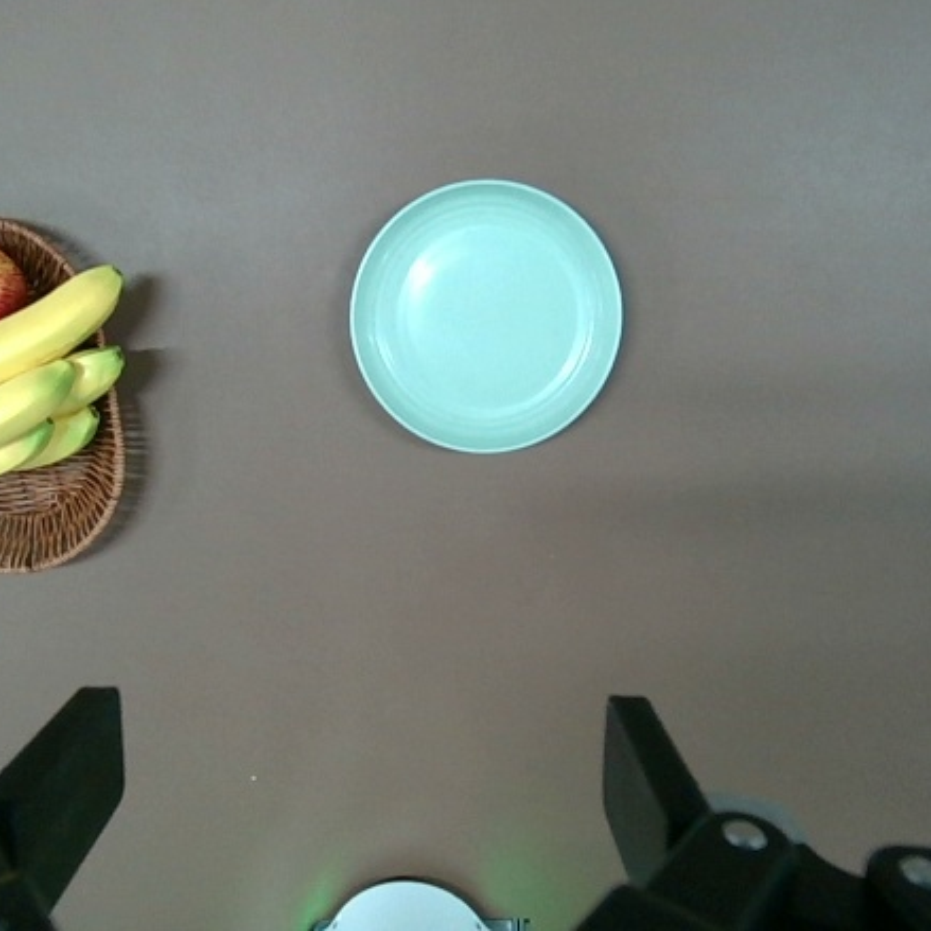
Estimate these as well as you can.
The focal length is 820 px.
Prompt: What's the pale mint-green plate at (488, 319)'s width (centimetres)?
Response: Just about 19.9 cm.

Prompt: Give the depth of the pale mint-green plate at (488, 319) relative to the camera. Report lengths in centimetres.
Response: It's about 62.2 cm away.

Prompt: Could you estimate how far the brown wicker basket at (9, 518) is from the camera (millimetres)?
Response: Roughly 671 mm from the viewpoint.

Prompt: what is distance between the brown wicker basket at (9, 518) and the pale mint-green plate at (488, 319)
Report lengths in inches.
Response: About 16.6 in apart.

